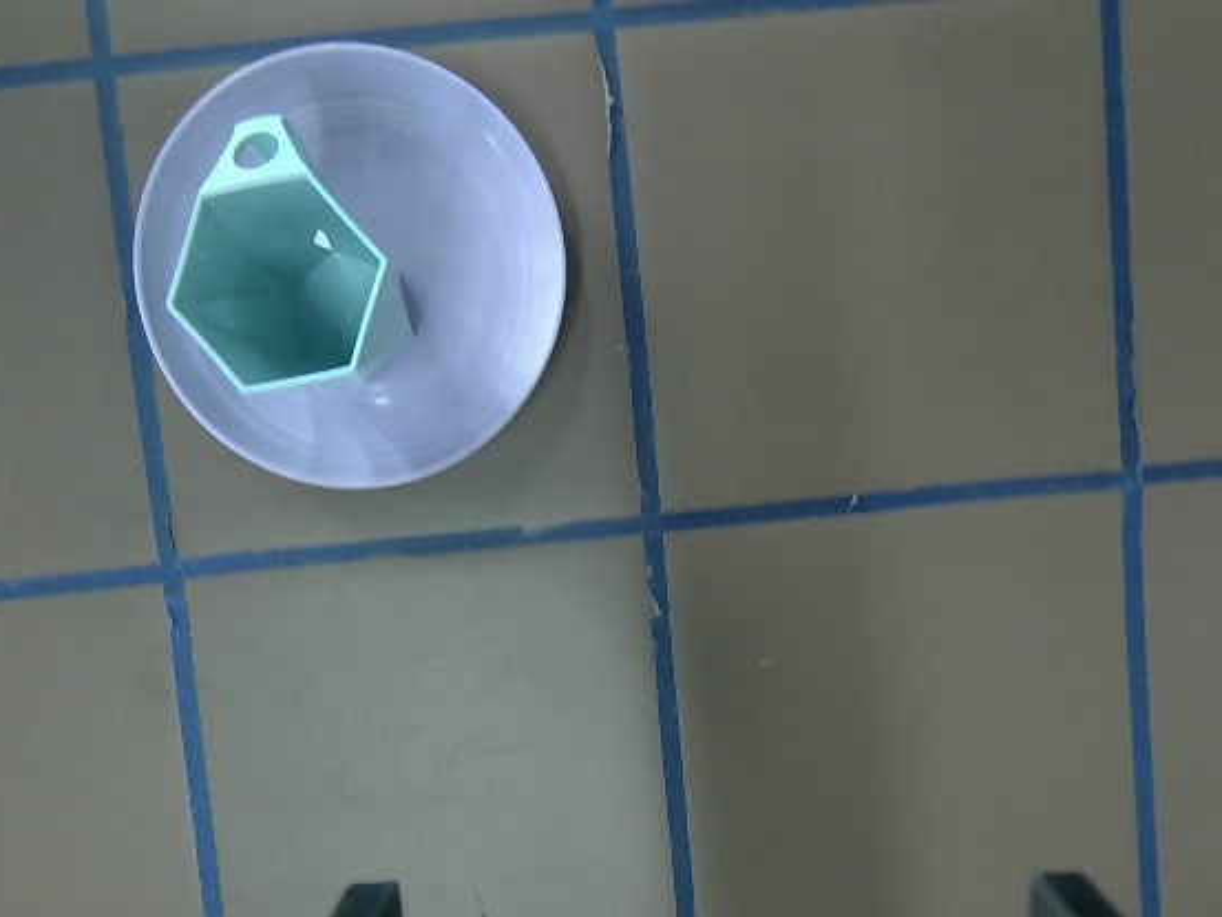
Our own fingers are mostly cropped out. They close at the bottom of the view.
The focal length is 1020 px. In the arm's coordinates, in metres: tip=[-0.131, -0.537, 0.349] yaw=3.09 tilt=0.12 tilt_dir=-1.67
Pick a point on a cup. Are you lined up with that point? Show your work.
Cup: at (279, 290)
Where the gripper would land: (657, 650)
Gap right in the picture ≈ -0.174 m
Gap up in the picture ≈ 0.175 m
Picture right, in the arm's axes = (cos(yaw), sin(yaw)) = (cos(3.09), sin(3.09)) = (-0.999, 0.052)
Picture up, in the arm's axes = (-sin(yaw), cos(yaw)) = (-0.052, -0.999)
Move = gap right * picture right + gap up * picture up = -0.174 * (-0.999, 0.052) + 0.175 * (-0.052, -0.999) = (0.165, -0.184) m
New position = tip + move = (-0.131, -0.537) + (0.165, -0.184) = (0.034, -0.721) m
Distance to move = sqrt(0.165^2 + (-0.184)^2) = 0.247 m
Lined up (within 0.02 m)? 0.247 >= 0.02, so no
